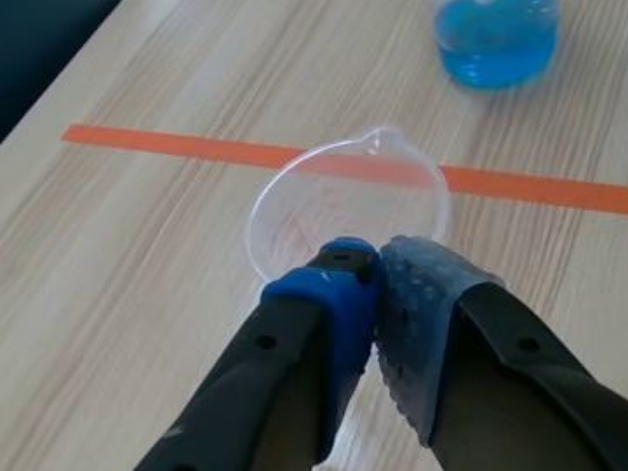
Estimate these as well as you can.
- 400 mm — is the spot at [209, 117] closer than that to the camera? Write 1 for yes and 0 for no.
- 0
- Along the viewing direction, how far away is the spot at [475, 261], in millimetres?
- ~373 mm
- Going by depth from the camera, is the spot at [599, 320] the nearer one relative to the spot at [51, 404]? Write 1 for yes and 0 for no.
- 1
